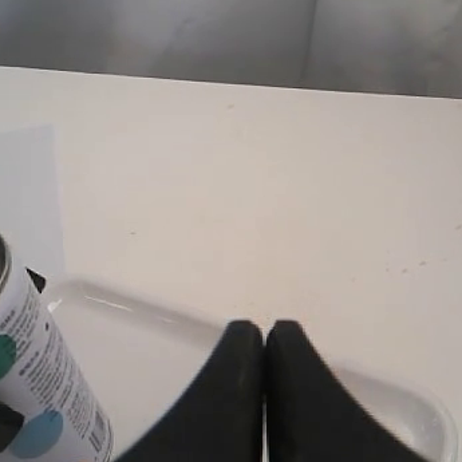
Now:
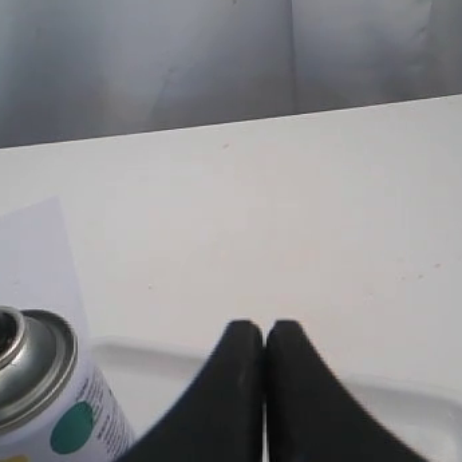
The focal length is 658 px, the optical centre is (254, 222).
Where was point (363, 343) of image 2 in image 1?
[339, 325]
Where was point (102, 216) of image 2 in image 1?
[95, 153]
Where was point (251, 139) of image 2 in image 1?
[257, 105]
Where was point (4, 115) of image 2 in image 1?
[6, 33]
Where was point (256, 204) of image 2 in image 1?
[253, 170]
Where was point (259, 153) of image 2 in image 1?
[263, 120]
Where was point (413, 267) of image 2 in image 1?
[399, 259]
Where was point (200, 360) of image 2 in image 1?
[174, 314]
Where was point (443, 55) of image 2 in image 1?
[460, 58]
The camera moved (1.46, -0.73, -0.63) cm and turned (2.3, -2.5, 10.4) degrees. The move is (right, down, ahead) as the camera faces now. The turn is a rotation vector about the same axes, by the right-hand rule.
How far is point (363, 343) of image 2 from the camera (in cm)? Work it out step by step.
In image 1: (339, 325)
Lens distortion: small
Corrected for the turn = (339, 325) rotated by (-2.3, 2.5, -10.4) degrees = (389, 333)
Disparity in x = 389 − 363 = 26 px
Pixels from centre = 389 − 254 = 135 px
Depth = (focal length × move right − pixels from centre × move ahead) ÷ disparity = (658 × 1.46 − 135 × (-0.63)) ÷ 26 = (960.68 − (-85.05)) ÷ 26 = 1045.73 ÷ 26 = 40.2 cm
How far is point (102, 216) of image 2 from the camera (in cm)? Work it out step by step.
In image 1: (95, 153)
Lens distortion: small
Corrected for the turn = (95, 153) rotated by (-2.3, 2.5, -10.4) degrees = (118, 207)
Disparity in x = 118 − 102 = 16 px
Pixels from centre = 118 − 254 = -136 px
Depth = (focal length × move right − pixels from centre × move ahead) ÷ disparity = (658 × 1.46 − (-136) × (-0.63)) ÷ 16 = (960.68 − 85.68) ÷ 16 = 875 ÷ 16 = 54.7 cm
